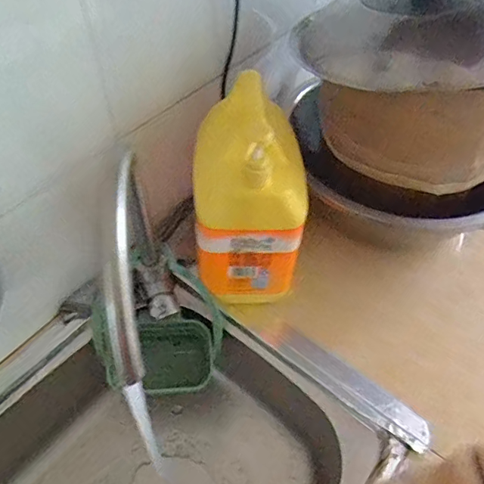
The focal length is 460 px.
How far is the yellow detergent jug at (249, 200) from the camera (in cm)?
58.2
